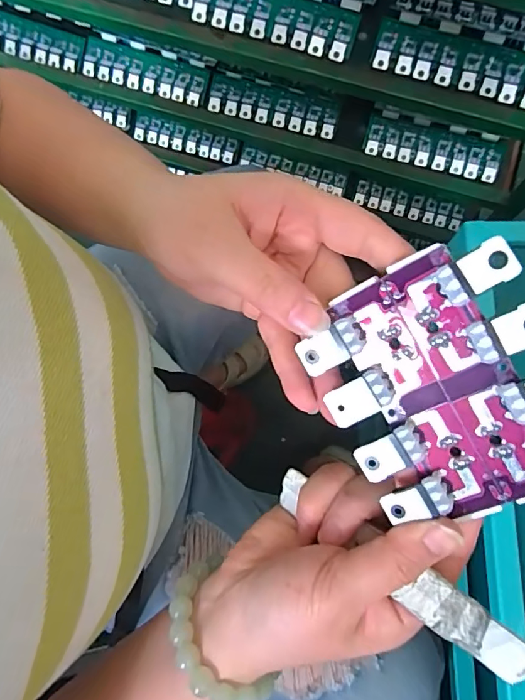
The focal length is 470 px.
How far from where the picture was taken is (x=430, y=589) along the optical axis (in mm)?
203

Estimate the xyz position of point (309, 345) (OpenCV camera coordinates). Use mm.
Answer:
(20, -2, 198)

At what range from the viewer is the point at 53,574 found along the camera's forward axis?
0.683ft

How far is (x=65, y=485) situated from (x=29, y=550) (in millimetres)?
28

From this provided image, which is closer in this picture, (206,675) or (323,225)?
(323,225)

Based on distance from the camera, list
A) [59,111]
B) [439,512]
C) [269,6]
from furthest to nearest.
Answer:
[269,6] → [59,111] → [439,512]

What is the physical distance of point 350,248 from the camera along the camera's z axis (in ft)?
0.671

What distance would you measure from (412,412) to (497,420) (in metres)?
0.032

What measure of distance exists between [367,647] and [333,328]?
0.466 ft

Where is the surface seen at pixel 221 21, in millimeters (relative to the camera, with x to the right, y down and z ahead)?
(-44, -360, 506)

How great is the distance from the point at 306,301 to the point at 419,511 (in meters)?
0.099

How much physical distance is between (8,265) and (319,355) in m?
0.143

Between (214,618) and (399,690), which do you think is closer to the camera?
(214,618)

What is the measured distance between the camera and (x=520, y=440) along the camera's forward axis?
18.1 centimetres

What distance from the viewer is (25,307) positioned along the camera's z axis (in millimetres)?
214

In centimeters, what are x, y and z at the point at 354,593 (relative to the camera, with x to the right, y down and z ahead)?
(3.8, 9.8, 19.3)

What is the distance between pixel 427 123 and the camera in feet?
2.021

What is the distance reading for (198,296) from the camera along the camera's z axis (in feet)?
0.822

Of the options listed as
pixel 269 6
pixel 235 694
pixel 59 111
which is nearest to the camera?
pixel 235 694

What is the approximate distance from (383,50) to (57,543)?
0.532 m

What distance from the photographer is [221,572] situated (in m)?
0.241

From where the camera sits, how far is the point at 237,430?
0.978 meters

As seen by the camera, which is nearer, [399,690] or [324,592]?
[324,592]
